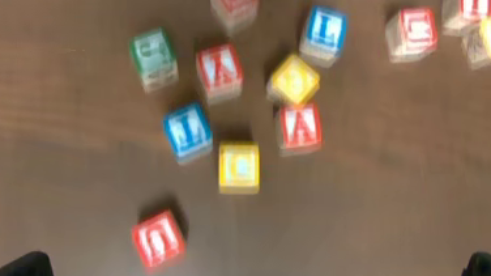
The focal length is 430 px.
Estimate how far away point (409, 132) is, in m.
0.37
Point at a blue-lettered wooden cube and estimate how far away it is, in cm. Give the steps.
Location: (187, 127)
Edges: (170, 141), (207, 125)
Apparent size = √((207 - 170)² + (141 - 125)²) = 40 px
Actual size ≈ 3.0 cm
Distance from the camera = focal length × actual size / apparent size = 430 × 3.0 / 40 = 32.2 cm
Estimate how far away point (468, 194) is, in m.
0.37
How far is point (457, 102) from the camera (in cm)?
38.4
